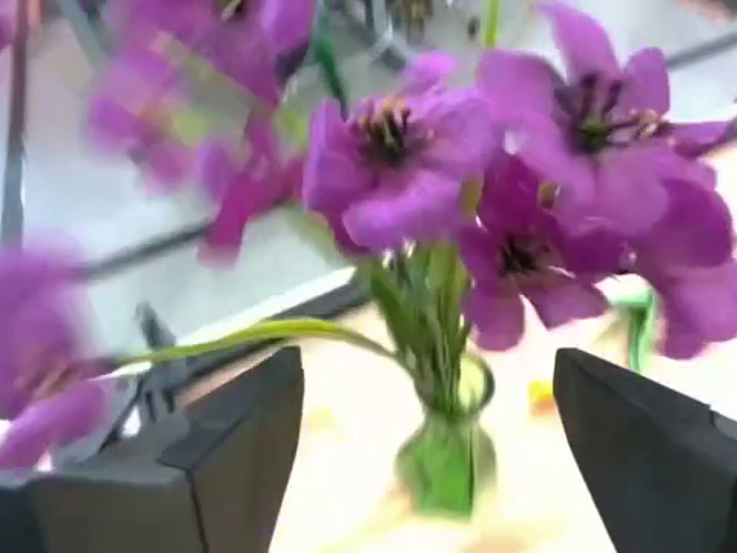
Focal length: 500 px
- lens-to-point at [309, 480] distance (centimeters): 32.2
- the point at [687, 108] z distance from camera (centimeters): 190.7
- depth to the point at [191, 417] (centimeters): 7.3
